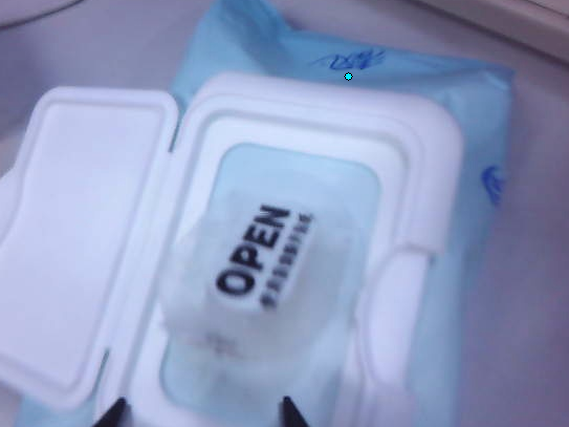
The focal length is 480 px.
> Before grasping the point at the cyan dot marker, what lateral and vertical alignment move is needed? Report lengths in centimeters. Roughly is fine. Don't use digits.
Right: four centimetres; up: three centimetres
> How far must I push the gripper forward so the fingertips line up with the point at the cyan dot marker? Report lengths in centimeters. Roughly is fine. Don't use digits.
Eleven centimetres
